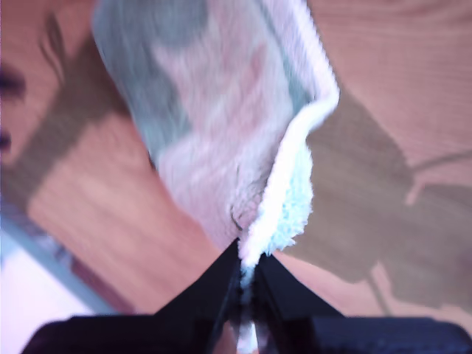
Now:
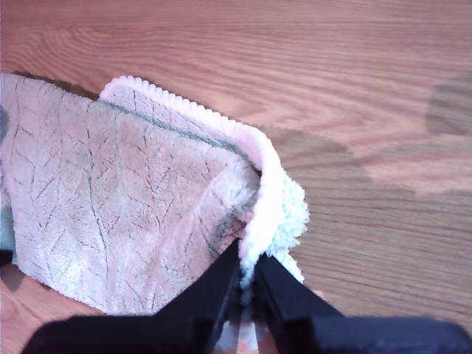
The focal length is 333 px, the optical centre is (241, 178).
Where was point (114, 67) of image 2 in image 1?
out of view
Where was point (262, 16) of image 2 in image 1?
out of view
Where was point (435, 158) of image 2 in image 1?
out of view
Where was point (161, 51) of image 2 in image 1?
out of view
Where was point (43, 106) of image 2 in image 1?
out of view
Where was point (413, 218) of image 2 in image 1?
out of view
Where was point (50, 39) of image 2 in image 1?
out of view
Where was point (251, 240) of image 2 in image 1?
moved
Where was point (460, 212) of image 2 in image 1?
out of view
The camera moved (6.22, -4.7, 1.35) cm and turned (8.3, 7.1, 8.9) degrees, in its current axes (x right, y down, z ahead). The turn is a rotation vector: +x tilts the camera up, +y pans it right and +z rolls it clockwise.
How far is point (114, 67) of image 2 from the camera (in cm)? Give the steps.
Match in image 1: out of view, so can't triangulate
Depth by eye ≈ 24.0 cm
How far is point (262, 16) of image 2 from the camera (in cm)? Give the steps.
Match in image 1: out of view, so can't triangulate
Depth by eye ≈ 20.2 cm
